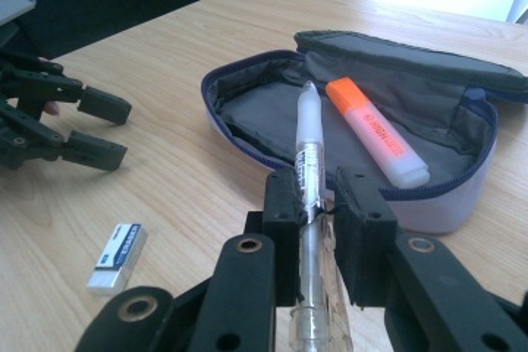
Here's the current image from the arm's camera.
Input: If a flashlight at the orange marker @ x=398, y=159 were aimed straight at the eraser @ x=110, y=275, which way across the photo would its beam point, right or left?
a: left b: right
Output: a
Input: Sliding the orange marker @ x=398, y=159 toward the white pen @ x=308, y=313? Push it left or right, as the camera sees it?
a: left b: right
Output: a
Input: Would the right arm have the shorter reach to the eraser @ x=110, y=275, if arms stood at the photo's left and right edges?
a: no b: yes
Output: a
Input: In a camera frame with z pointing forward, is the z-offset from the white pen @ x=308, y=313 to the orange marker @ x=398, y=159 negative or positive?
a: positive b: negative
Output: a
